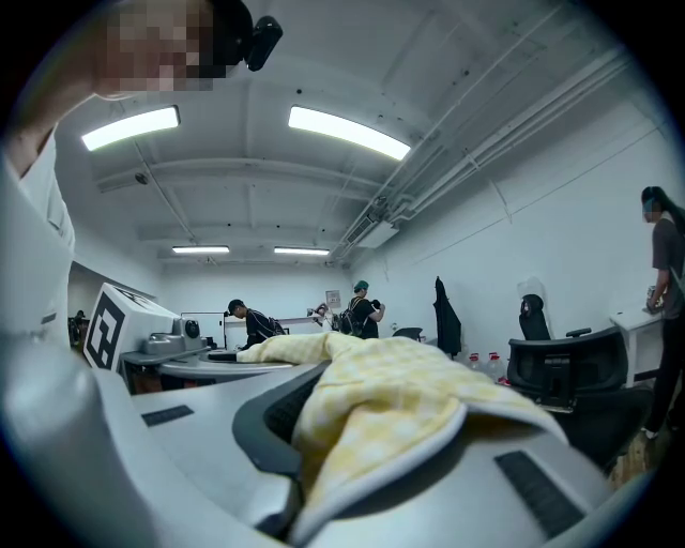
Input: Checking: how far is the spot at x=483, y=273 from my camera right now? Report lengths in meters. Round it. Return JSON.
Output: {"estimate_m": 1.7}
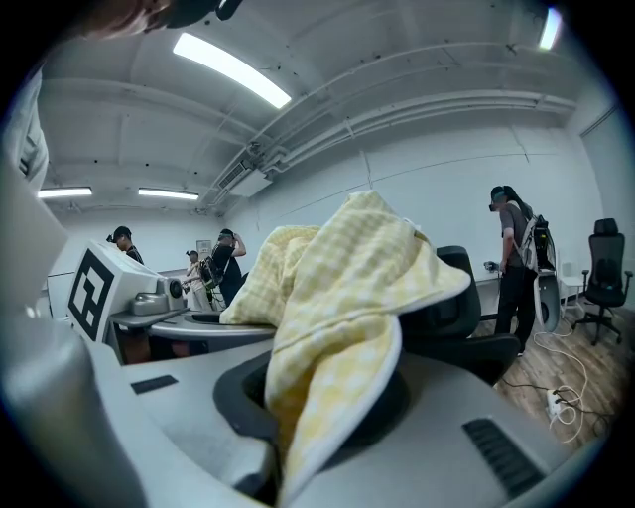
Input: Checking: how far is the spot at x=425, y=195 from my camera right now? Report lengths in meters. Round it. Return JSON.
Output: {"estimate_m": 1.5}
